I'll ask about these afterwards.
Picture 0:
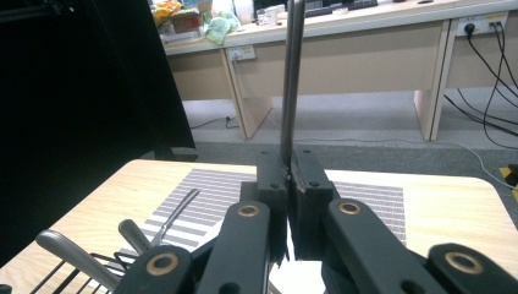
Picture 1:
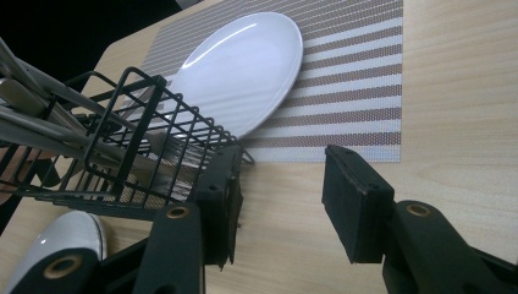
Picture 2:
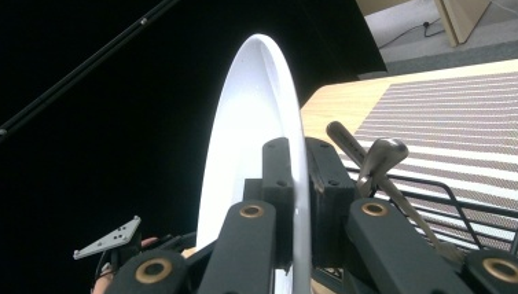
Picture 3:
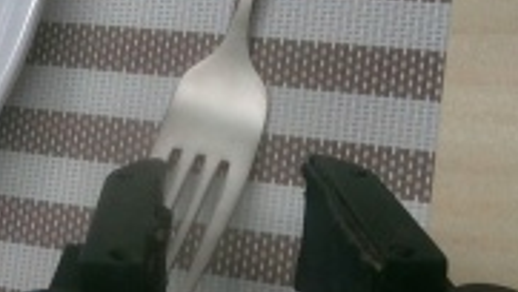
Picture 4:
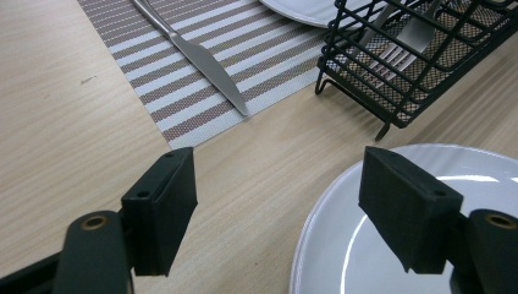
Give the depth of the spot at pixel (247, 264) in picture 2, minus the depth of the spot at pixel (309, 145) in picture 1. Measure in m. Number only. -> -0.19
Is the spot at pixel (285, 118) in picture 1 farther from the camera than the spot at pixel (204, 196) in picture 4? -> yes
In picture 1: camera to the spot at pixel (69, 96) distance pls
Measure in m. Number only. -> 0.19
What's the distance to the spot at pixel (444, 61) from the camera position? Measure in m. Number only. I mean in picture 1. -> 0.21
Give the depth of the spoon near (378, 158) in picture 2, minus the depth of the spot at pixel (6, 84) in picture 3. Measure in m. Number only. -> 0.04
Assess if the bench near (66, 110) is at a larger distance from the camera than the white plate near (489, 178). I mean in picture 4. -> yes
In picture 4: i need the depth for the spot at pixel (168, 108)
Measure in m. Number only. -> 0.22
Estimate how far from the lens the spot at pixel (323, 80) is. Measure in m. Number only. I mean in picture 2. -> 1.74
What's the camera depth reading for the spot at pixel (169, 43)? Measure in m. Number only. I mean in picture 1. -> 0.49
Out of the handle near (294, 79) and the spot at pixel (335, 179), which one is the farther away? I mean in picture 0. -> spot at pixel (335, 179)
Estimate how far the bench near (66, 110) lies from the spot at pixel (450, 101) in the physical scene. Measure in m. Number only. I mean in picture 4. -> 0.32
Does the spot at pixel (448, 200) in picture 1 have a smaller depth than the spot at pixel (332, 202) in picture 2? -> no
